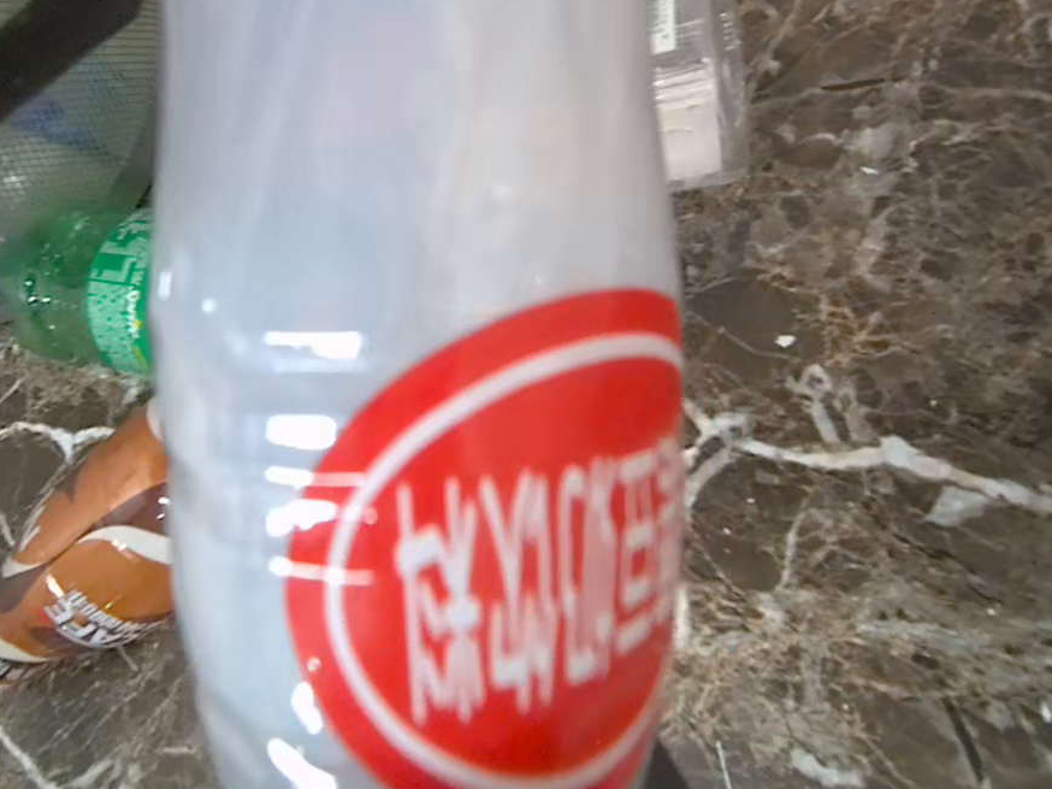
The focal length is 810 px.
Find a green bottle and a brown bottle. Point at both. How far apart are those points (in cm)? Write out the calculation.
Green bottle: pixel (72, 269), depth ~ 29.4 cm
Brown bottle: pixel (81, 589), depth ~ 25.3 cm
Gap across the image ~ 9.7 cm
Depth gap = 29.4 - 25.3 = 4.1 cm
Total distance = sqrt(gap across the image**2 + depth gap**2) = sqrt(9.7**2 + 4.1**2) = 10.5 cm
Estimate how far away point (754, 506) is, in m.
0.221
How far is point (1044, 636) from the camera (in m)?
0.185
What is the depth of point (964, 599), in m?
0.194
